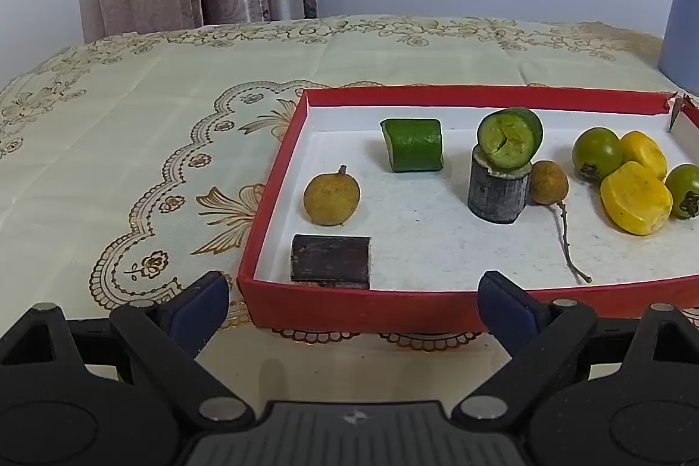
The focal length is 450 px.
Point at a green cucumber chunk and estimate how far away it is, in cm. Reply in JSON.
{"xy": [415, 149], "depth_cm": 26.8}
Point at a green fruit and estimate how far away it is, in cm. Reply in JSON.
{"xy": [690, 186], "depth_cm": 21.7}
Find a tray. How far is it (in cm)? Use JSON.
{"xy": [432, 251], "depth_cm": 22.7}
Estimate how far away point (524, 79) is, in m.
0.415
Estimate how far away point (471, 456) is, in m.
0.048
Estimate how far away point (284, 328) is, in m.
0.191
